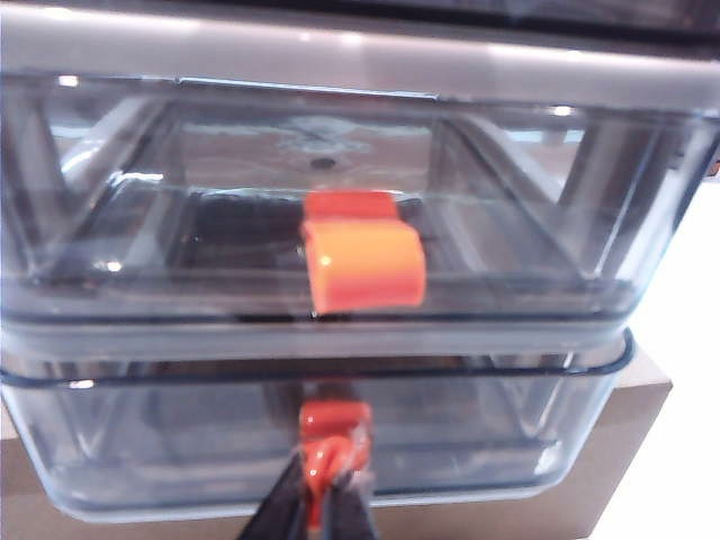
depth from camera for the spot at (57, 348)
[A] 46 mm
[B] 89 mm
[C] 170 mm
[B]
Taking 47 mm as the threshold, is the spot at (101, 417) beyond it from the camera?
[A] No
[B] Yes
[B]
What's the range from the camera to the spot at (147, 177)?
[A] 86 mm
[B] 52 mm
[C] 31 mm
[A]
Please identify which of the spot at (387, 442) and the spot at (152, 173) is nearest the camera.
[A] the spot at (387, 442)
[B] the spot at (152, 173)
[B]
Along the viewing direction, how far away is the spot at (534, 289)?
[A] 409 mm
[B] 105 mm
[C] 53 mm
[D] 207 mm
[B]
